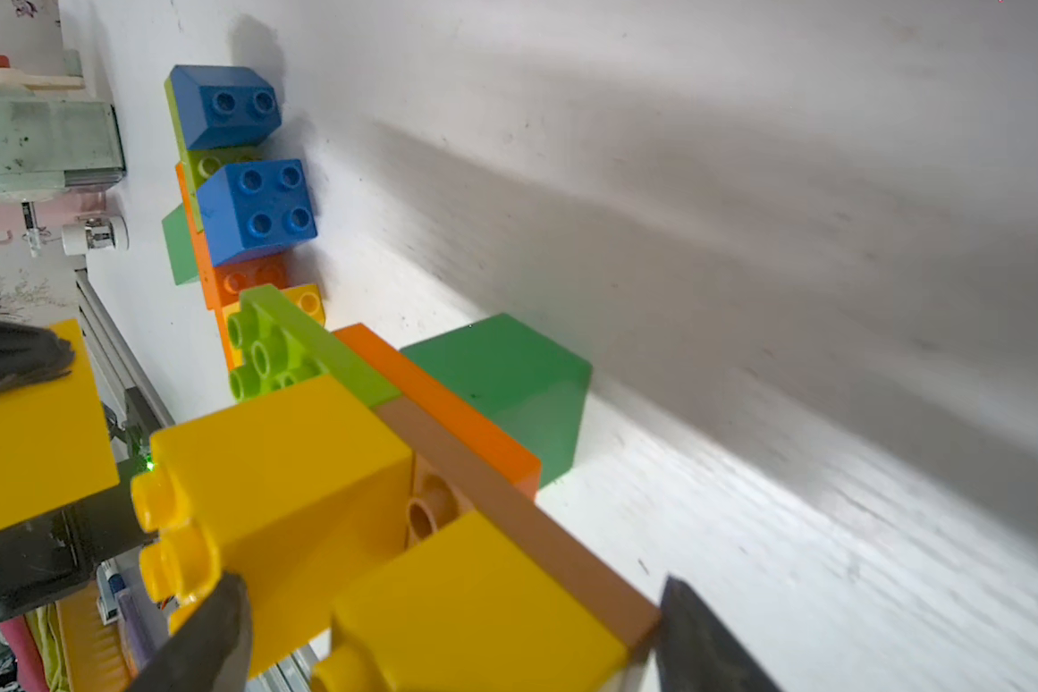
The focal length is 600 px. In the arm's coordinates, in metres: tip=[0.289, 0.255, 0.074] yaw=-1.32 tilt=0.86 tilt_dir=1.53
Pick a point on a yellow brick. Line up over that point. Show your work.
Yellow brick: pixel (271, 495)
Going straight down, the gripper lands at: (666, 453)
Offset right in the image ≈ -0.021 m
Offset up in the image ≈ 0.018 m (measured in the arm's xy plane; from this camera angle, the point appears below the landing spot)
Image right, in the arm's axes = (cos(yaw), sin(yaw)) = (cos(-1.32), sin(-1.32)) = (0.248, -0.969)
Image up, in the arm's axes = (-sin(yaw), cos(yaw)) = (0.969, 0.248)
Move = offset right × image right + offset up × image up = -0.021 × (0.248, -0.969) + 0.018 × (0.969, 0.248) = (0.012, 0.025) m
New position = tip + move = (0.289, 0.255) + (0.012, 0.025) = (0.301, 0.280) m
Distance to move = √(0.012² + 0.025²) = 0.028 m
Lined up to begin with (within 0.02 m)? 0.028 ≥ 0.02, so no
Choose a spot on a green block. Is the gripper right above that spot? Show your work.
Green block: pixel (521, 380)
Going straight down, the gripper lands at: (666, 453)
Offset right in the image ≈ -0.029 m
Offset up in the image ≈ 0.014 m
Image right, in the arm's axes = (cos(yaw), sin(yaw)) = (cos(-1.32), sin(-1.32)) = (0.248, -0.969)
Image up, in the arm's axes = (-sin(yaw), cos(yaw)) = (0.969, 0.248)
Move = offset right × image right + offset up × image up = -0.029 × (0.248, -0.969) + 0.014 × (0.969, 0.248) = (0.006, 0.032) m
New position = tip + move = (0.289, 0.255) + (0.006, 0.032) = (0.295, 0.287) m
Distance to move = √(0.006² + 0.032²) = 0.033 m
Lined up (within 0.02 m)? 0.033 ≥ 0.02, so no
